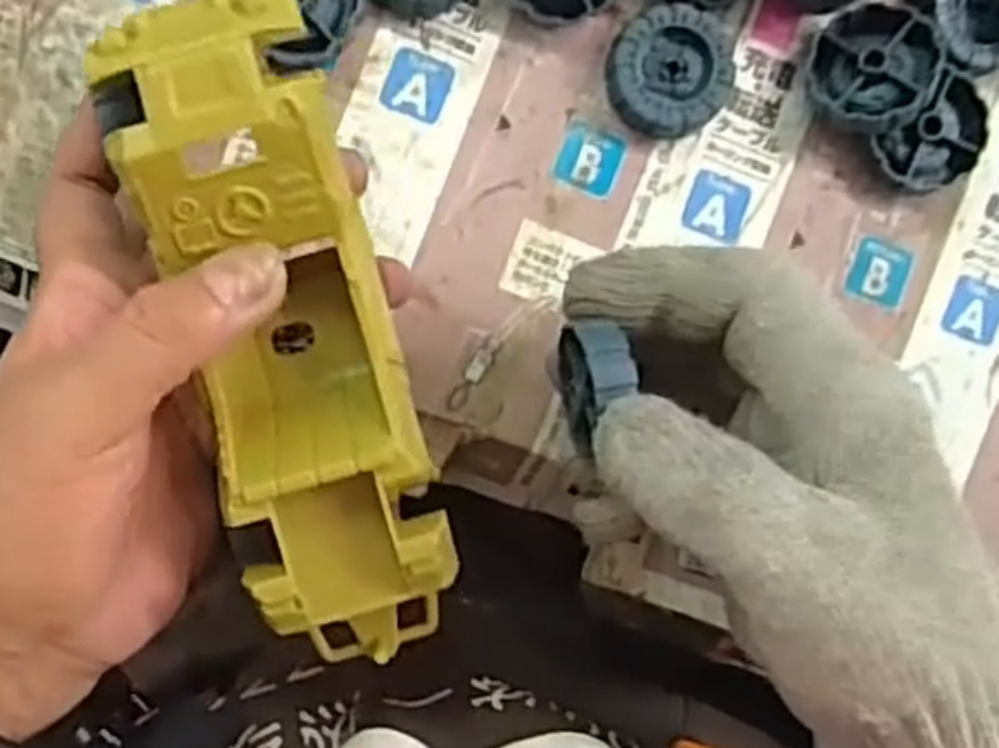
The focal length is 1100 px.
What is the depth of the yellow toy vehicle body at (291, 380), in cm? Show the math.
Edge pixels: (181, 2), (375, 663)
True size ≈ 18.0 cm
Size in pixels = √((375 − 181)² + (663 − 2)²) = 689 px
Depth = focal length × true size / size in pixels = 1100 × 18.0 / 689 = 28.7 cm
